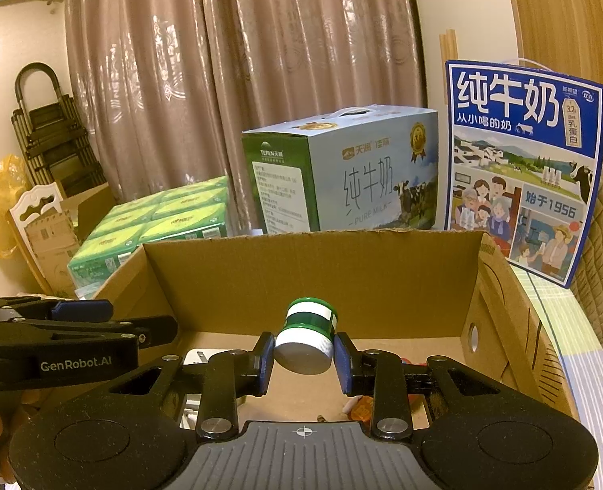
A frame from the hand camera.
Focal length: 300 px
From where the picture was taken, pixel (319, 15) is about 98.0 centimetres away.
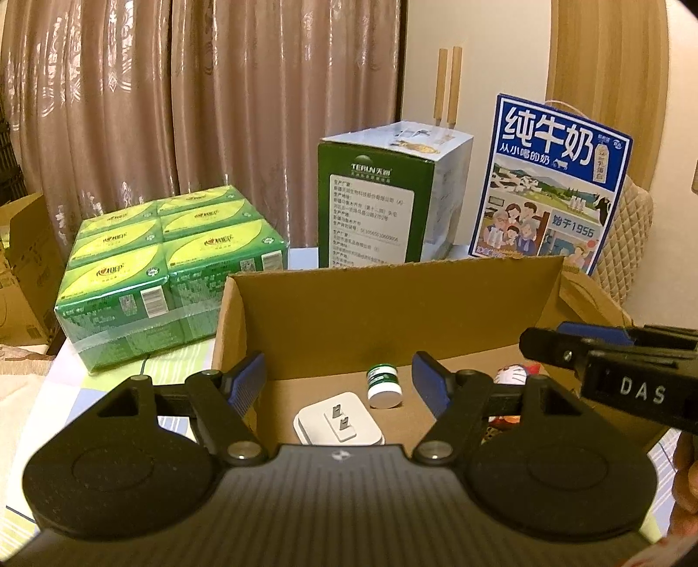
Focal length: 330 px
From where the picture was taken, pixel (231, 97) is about 104.8 centimetres away.
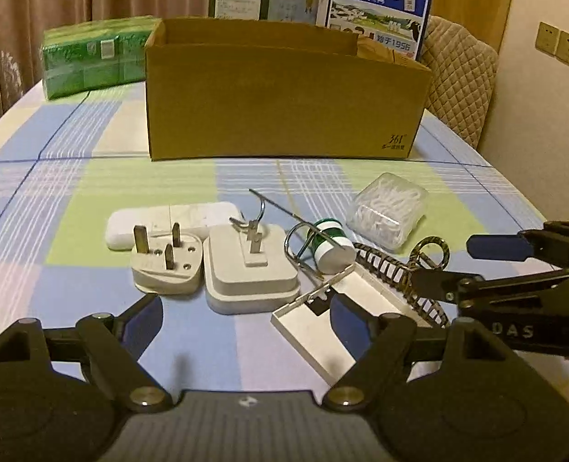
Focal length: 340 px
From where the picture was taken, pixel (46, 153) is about 33.1 centimetres away.
